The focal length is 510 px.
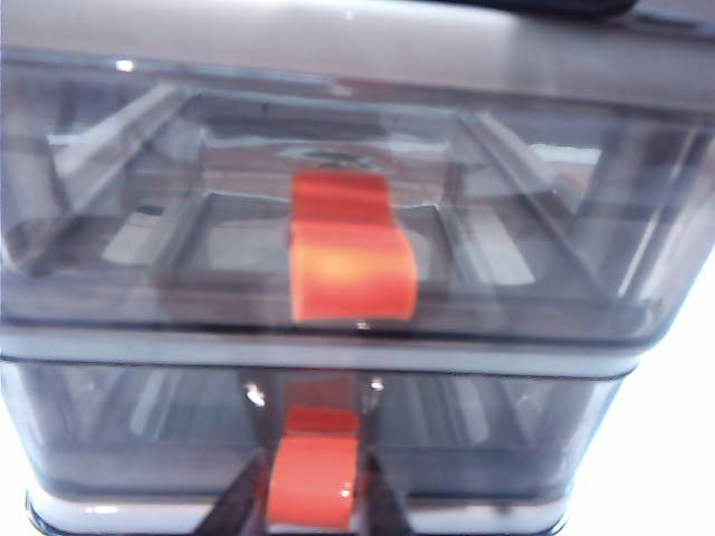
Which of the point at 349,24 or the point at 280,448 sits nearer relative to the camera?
the point at 349,24

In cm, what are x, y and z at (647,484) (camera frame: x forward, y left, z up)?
(19.4, -10.7, -8.2)

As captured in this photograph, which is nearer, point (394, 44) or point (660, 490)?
point (394, 44)

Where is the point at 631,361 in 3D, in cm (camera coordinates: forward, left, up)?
(8.9, -4.6, -1.6)

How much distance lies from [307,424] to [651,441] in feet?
0.597

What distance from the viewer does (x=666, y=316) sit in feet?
0.276

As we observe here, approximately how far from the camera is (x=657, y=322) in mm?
84

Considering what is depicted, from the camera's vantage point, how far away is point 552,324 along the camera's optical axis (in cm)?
8.3

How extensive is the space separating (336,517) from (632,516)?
0.480 feet

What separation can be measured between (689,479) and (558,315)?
166 millimetres

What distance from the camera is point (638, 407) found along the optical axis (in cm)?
23.0

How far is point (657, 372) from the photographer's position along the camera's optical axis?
0.253m

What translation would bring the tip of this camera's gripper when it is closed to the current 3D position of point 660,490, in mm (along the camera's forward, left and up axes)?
(97, -120, -46)

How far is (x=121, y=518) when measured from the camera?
0.098 meters

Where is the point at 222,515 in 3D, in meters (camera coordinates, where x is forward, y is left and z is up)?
(0.079, 0.022, -0.038)

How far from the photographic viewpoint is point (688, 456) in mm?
208

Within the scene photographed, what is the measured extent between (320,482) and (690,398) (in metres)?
0.220

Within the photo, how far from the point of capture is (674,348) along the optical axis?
272 mm

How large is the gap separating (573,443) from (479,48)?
8.5 cm

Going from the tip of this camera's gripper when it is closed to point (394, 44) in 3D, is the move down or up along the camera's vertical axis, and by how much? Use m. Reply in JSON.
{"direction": "up", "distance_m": 0.062}

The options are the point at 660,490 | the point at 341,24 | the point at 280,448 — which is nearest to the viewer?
the point at 341,24

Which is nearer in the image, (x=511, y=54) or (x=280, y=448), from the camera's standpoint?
(x=511, y=54)

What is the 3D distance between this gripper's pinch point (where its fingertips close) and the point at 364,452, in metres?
0.010

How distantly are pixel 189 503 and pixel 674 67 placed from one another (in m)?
0.106

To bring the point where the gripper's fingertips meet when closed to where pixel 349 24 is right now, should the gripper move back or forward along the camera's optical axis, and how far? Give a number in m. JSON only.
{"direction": "back", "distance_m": 0.042}

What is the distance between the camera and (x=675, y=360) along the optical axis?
0.263 m

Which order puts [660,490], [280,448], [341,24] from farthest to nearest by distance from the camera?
[660,490] → [280,448] → [341,24]
